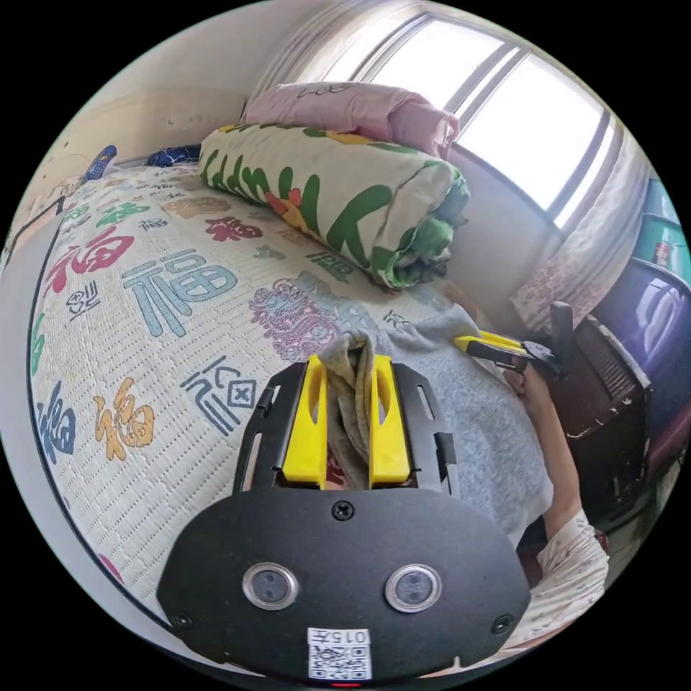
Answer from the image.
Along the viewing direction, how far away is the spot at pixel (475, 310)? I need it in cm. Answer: 95.6 cm
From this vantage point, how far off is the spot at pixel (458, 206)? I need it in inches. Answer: 22.5 in
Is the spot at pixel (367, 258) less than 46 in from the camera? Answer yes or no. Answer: yes
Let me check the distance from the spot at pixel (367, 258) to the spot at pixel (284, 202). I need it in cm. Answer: 32.9 cm
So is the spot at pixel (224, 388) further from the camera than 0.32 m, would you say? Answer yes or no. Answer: no
